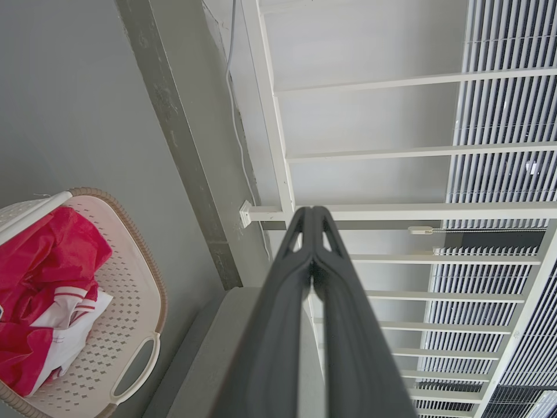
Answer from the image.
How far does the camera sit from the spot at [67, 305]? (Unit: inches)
~15.8 in
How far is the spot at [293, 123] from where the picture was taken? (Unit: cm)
~103.1 cm
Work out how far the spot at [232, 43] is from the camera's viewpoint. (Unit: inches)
~34.0 in
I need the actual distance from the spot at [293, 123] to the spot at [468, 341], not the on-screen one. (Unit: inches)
~45.8 in
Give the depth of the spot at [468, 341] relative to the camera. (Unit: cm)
~114.5 cm
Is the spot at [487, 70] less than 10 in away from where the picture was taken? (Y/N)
N
